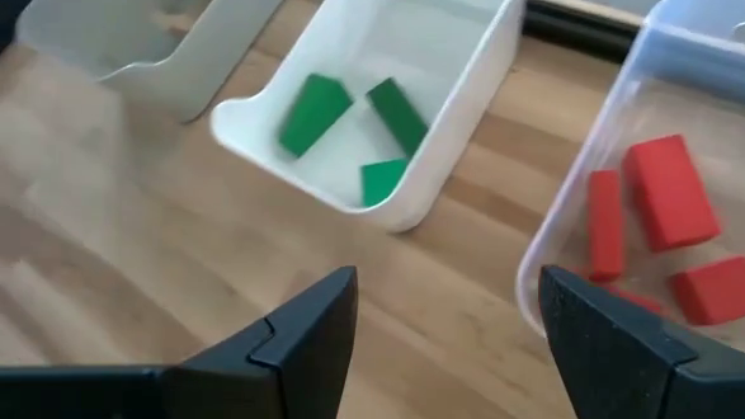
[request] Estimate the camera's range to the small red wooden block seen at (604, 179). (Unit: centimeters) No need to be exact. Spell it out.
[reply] twenty-four centimetres
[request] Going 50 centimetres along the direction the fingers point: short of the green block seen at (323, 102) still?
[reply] no
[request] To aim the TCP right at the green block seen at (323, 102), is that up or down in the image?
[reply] up
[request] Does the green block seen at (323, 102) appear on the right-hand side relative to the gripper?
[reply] no
